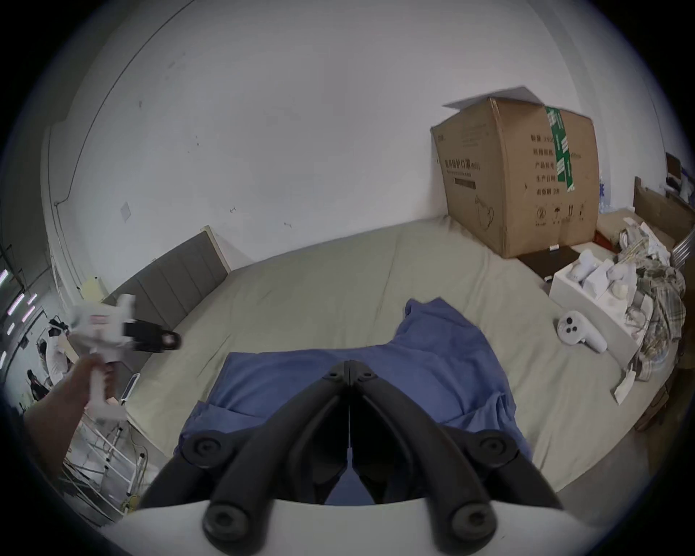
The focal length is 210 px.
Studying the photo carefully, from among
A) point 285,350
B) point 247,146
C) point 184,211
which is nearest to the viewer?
point 285,350

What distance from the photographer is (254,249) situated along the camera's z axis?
1.287 m

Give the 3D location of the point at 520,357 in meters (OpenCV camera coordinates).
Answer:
(0.315, 0.144, 0.268)

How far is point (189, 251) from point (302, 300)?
93.1 centimetres

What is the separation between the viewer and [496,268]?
0.504m

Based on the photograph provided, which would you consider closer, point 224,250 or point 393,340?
point 393,340

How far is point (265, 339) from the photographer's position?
539mm

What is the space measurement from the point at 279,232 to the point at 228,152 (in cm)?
62.4

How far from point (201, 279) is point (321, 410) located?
4.462ft

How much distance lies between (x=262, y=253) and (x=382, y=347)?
1147 mm

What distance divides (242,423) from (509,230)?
83.8 cm

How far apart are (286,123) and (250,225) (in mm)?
667

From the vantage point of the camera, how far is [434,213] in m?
1.063

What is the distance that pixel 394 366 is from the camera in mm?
341

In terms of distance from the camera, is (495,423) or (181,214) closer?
(495,423)

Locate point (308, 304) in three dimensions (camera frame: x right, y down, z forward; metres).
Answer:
(-0.124, 0.081, 0.636)

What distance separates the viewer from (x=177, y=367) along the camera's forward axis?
0.519 metres

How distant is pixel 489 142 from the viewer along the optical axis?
0.415 meters

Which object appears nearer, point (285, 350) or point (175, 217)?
point (285, 350)

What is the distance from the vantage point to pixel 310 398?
0.072m

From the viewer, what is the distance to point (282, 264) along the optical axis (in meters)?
1.066

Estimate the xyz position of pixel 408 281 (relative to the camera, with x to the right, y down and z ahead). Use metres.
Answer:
(0.178, 0.009, 0.588)

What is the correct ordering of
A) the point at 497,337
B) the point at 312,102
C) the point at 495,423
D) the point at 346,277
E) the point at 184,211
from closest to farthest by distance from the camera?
the point at 495,423
the point at 497,337
the point at 346,277
the point at 312,102
the point at 184,211
